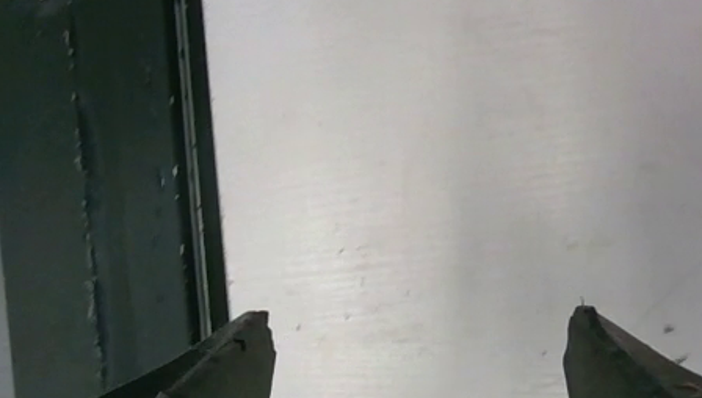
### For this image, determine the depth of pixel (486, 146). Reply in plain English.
From where the picture was taken, pixel (486, 146) is about 33.5 cm away.

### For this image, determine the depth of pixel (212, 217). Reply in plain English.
From where the picture was taken, pixel (212, 217) is about 39.0 cm away.

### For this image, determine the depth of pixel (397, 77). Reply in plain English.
From where the picture was taken, pixel (397, 77) is about 35.2 cm away.

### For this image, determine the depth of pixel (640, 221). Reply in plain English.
From where the picture was taken, pixel (640, 221) is about 31.0 cm away.

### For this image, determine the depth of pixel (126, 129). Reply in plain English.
From where the picture was taken, pixel (126, 129) is about 40.9 cm away.

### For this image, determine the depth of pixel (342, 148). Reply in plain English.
From where the picture was taken, pixel (342, 148) is about 36.2 cm away.

